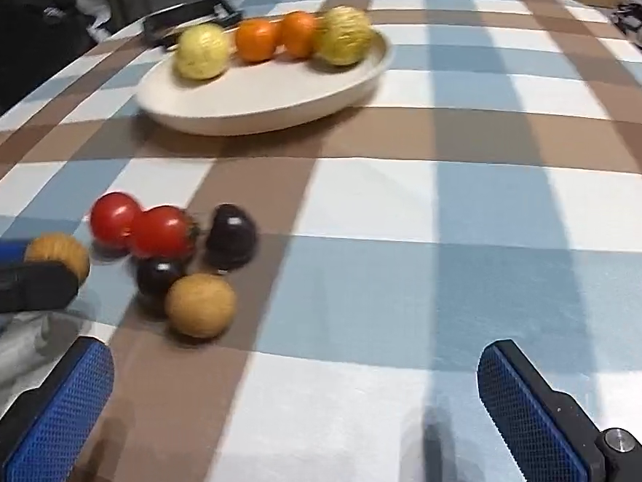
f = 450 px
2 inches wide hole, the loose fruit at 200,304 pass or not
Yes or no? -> Yes.
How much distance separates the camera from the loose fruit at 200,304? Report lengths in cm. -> It's 16 centimeters away.
